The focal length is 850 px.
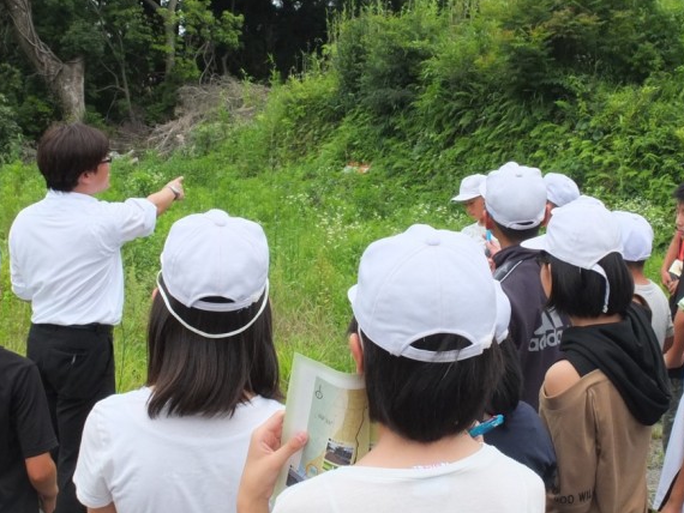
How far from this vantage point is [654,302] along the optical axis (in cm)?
385

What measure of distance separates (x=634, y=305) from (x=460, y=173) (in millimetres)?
9078

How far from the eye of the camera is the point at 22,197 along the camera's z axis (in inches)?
406

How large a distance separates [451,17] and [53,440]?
492 inches

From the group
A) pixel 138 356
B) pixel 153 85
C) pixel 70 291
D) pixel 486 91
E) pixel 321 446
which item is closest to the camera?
pixel 321 446

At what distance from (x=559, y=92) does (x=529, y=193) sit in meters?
8.44

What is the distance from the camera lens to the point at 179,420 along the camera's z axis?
6.03 feet

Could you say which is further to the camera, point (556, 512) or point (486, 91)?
point (486, 91)

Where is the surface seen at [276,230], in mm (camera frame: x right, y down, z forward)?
(-736, -292, 9610)

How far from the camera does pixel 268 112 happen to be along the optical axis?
624 inches

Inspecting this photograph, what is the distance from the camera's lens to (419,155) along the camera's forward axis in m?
12.6

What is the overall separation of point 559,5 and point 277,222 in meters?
4.83

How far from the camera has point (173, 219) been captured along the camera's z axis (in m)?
9.59

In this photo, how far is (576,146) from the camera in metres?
10.7

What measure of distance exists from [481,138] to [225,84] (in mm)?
10792

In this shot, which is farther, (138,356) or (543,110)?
(543,110)

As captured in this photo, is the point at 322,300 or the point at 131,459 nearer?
the point at 131,459

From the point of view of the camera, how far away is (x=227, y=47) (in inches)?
1028

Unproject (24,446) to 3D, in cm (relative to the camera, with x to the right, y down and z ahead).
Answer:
(-101, 60, 272)

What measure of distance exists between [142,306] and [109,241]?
3.11 meters

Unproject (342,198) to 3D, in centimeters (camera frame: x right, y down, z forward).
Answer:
(1, -80, 1167)

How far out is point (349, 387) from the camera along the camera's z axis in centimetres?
163

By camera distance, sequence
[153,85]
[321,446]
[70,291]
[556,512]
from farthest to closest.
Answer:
[153,85] → [70,291] → [556,512] → [321,446]
